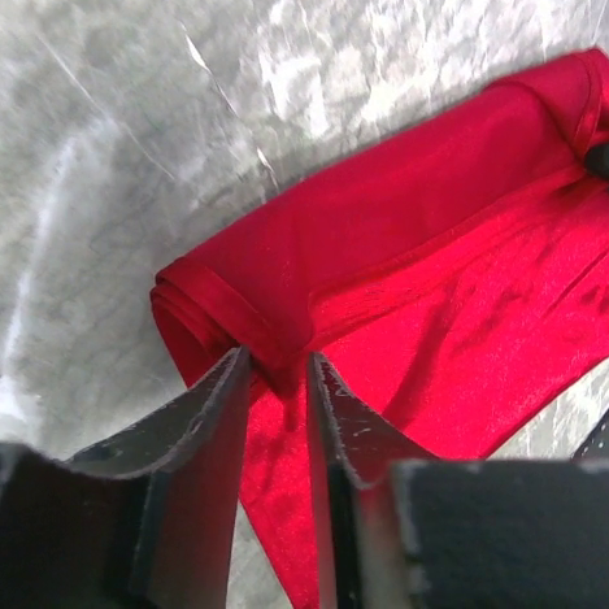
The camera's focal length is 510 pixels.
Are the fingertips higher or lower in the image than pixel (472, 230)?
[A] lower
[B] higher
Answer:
A
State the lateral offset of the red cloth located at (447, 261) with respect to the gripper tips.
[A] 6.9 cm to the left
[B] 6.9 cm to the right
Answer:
B
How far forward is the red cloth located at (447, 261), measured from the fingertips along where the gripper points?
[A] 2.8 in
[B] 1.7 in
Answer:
A
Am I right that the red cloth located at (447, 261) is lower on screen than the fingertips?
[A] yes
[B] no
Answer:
B
